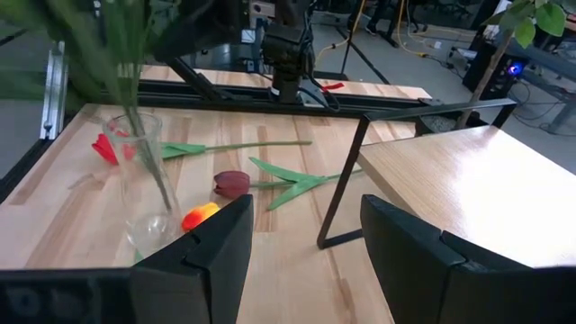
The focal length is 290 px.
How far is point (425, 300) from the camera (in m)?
0.069
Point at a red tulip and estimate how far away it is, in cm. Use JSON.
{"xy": [232, 180], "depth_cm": 37.5}
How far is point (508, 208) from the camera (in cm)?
22.9
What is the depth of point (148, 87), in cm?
54.6
